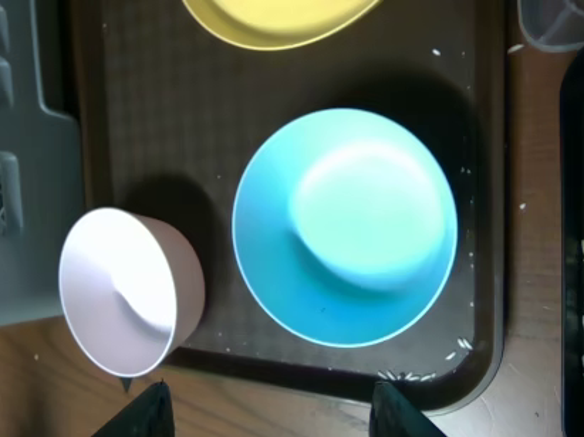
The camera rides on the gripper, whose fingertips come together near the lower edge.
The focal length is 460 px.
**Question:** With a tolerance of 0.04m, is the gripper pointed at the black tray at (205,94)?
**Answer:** no

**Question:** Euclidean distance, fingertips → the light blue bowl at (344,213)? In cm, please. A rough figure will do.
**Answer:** Estimated at 19cm.

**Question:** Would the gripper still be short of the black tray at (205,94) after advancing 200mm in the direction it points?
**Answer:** yes

